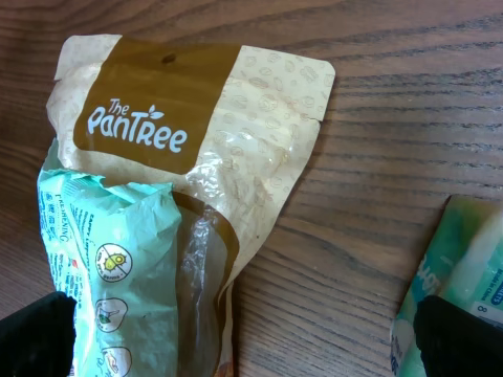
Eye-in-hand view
Report fingertip-to-tan pouch seen at 204,125 range.
A) 0.079m B) 0.605m C) 0.155m D) 0.307m
Answer: A
Sideways move to line up with the teal packet seen at 121,273, please.
A) left by 0.043m B) right by 0.043m
Answer: A
